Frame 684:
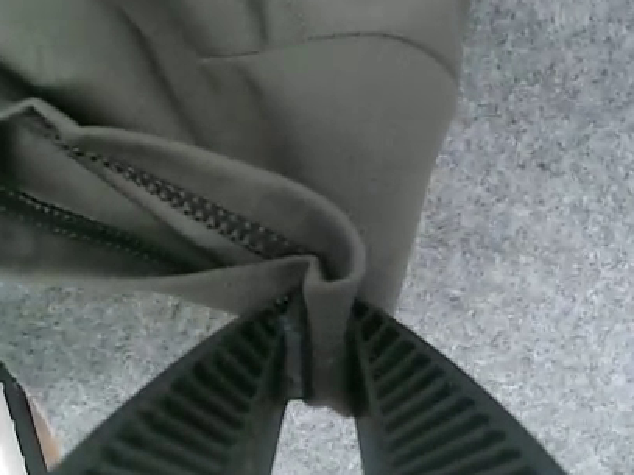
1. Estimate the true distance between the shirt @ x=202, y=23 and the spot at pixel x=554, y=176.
Approximately 142 mm
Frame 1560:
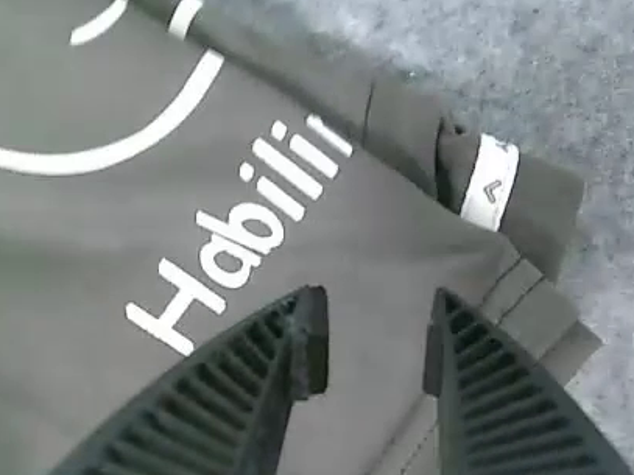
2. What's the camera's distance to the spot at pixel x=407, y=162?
Approximately 171 mm
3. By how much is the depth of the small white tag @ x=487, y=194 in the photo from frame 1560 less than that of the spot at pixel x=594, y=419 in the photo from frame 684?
138 mm
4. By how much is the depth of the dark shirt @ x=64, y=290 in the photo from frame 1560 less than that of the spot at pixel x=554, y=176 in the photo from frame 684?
89 mm
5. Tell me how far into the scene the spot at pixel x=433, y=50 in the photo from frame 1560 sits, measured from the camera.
Approximately 179 mm
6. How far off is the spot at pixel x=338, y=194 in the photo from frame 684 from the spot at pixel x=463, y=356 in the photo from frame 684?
Approximately 119 mm
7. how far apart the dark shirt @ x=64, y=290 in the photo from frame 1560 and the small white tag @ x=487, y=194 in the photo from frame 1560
Approximately 102 mm
